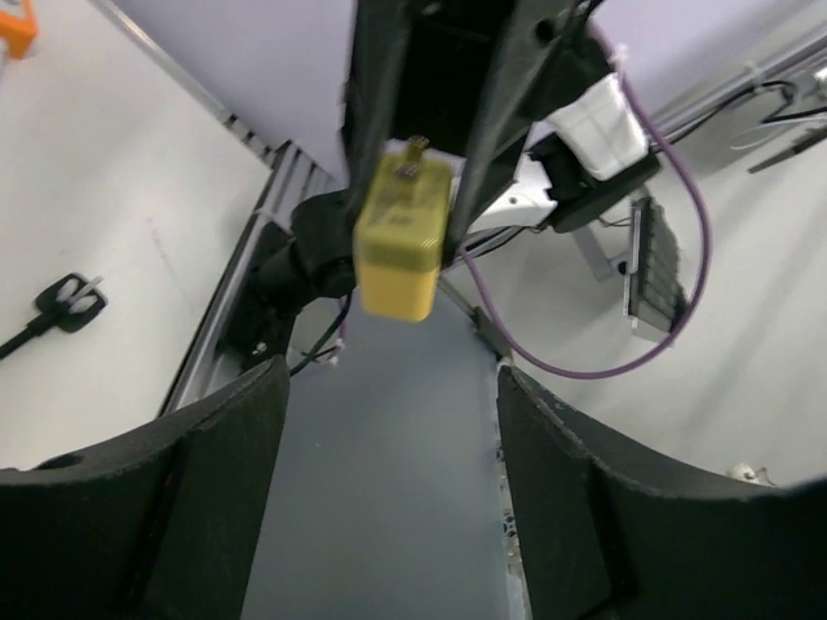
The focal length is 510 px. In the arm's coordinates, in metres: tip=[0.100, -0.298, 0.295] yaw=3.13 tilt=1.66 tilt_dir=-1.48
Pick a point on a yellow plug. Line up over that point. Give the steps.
Yellow plug: at (401, 226)
Spot straight below the gripper: (6, 587)
Gap right in the image ≈ -0.020 m (measured in the arm's xy plane; from this camera angle, the point appears right of the landing spot)
Gap up in the image ≈ 0.033 m
Image right, in the arm's axes = (cos(yaw), sin(yaw)) = (cos(3.13), sin(3.13)) = (-1.000, 0.012)
Image up, in the arm's axes = (-sin(yaw), cos(yaw)) = (-0.012, -1.000)
Move = gap right × image right + gap up × image up = -0.020 × (-1.000, 0.012) + 0.033 × (-0.012, -1.000) = (0.020, -0.033) m
Target = tip + move = (0.100, -0.298) + (0.020, -0.033) = (0.120, -0.331) m
Distance to move = √(0.020² + (-0.033)²) = 0.039 m
Lined up to begin with (within 0.02 m)? 0.039 ≥ 0.02, so no
